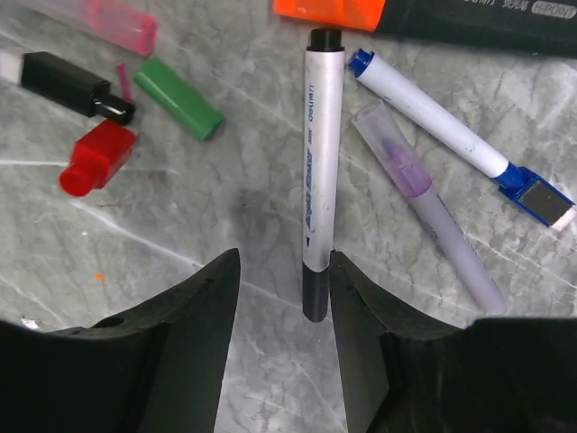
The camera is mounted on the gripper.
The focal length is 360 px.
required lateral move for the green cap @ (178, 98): Left.
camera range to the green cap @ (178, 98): 12.1 cm.
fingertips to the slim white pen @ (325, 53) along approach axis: 3.0 cm.
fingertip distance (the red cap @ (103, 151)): 7.7 cm.
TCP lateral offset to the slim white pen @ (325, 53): Right: 1.5 cm.
